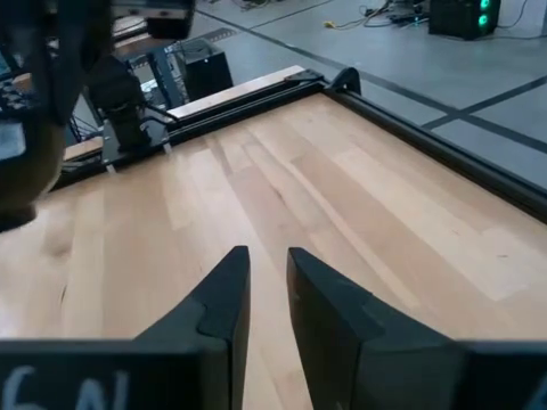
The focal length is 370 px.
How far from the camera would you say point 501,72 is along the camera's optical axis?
2.859m

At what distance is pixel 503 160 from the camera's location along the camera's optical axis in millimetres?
2032

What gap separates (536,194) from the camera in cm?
38.8

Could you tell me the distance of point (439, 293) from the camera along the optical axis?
1.078 ft

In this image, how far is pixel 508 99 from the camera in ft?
8.274

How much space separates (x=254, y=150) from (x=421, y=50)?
11.739ft

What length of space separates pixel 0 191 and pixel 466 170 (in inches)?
17.89

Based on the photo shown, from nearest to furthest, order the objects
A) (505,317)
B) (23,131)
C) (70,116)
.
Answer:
1. (23,131)
2. (70,116)
3. (505,317)

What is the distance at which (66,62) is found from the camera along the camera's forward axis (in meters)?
0.205

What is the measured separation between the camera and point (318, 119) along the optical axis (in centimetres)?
64.3

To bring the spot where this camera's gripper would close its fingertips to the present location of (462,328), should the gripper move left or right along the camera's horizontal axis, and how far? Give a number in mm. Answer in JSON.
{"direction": "right", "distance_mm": 146}

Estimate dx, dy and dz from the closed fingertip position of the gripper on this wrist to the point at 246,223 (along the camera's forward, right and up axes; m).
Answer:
(0.345, -0.034, -0.005)

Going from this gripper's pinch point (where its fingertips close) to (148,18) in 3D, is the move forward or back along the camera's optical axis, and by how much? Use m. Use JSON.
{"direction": "forward", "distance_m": 0.152}

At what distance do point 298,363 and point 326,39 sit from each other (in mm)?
4843

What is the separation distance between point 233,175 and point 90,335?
29.2cm

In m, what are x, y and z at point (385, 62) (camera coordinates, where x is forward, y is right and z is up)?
(3.563, 1.046, 1.347)

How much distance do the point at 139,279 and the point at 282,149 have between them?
0.979 feet

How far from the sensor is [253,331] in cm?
32.9

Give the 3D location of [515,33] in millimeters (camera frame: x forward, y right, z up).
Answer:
(3395, 2100, 1497)

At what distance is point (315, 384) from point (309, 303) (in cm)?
1.9

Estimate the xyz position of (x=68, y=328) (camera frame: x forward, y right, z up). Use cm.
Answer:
(36.8, -21.7, -13.1)

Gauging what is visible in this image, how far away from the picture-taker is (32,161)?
19.0 centimetres

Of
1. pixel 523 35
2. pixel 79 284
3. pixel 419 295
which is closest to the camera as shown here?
pixel 419 295

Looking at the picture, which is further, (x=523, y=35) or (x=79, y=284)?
(x=523, y=35)

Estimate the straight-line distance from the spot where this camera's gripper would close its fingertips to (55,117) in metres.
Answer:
0.171

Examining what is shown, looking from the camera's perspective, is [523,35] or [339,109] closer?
[339,109]

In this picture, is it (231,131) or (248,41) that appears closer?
(231,131)
